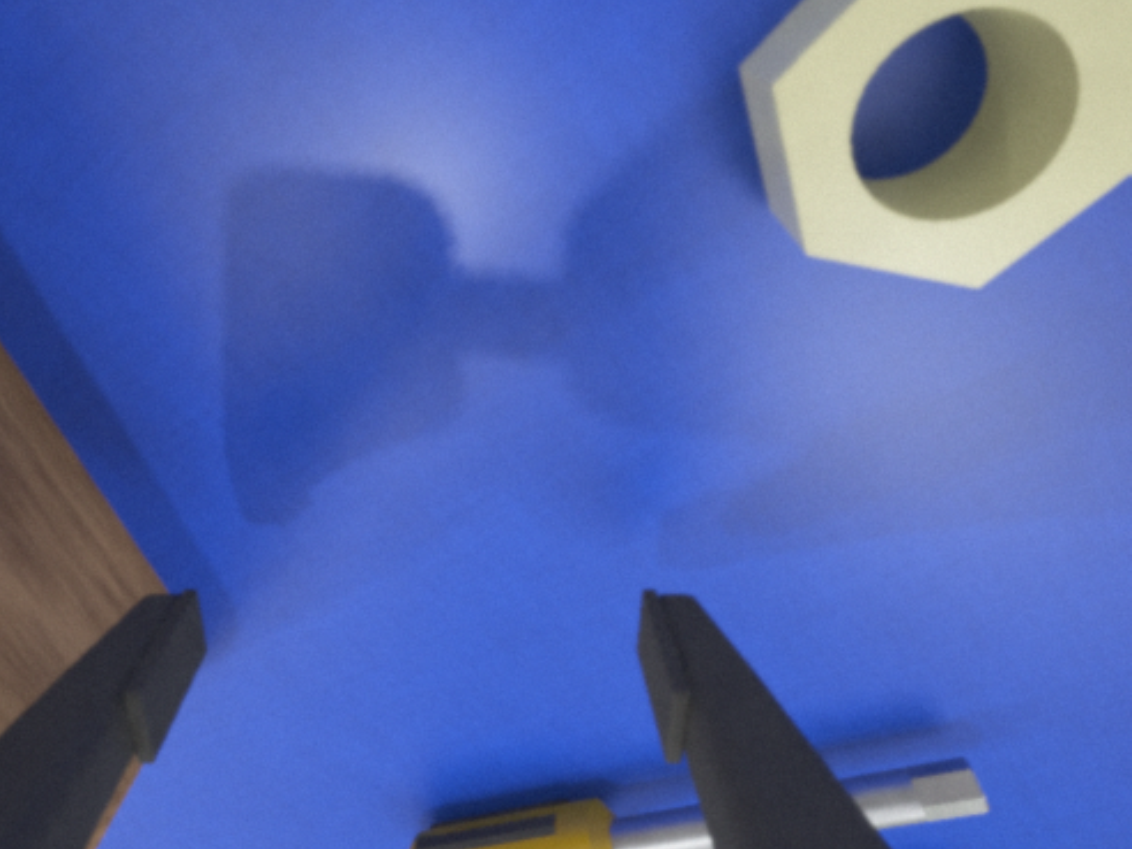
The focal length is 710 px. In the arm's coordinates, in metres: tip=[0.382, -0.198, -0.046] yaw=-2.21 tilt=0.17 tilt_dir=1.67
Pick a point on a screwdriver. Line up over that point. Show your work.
Screwdriver: pixel (601, 845)
Going straight down, the gripper lands at: (442, 534)
Gap right in the picture ≈ 0.032 m
Gap up in the picture ≈ -0.065 m
Picture right, in the arm's axes = (cos(yaw), sin(yaw)) = (cos(-2.21), sin(-2.21)) = (-0.597, -0.803)
Picture up, in the arm's axes = (-sin(yaw), cos(yaw)) = (0.803, -0.597)
Move = gap right × picture right + gap up × picture up = 0.032 × (-0.597, -0.803) + (-0.065) × (0.803, -0.597) = (-0.071, 0.013) m
Goal = tip + move = (0.382, -0.198) + (-0.071, 0.013) = (0.311, -0.185) m
Length of the move = √((-0.071)² + 0.013²) = 0.072 m
Lined up before moving (within 0.02 m)? 0.072 ≥ 0.02, so no
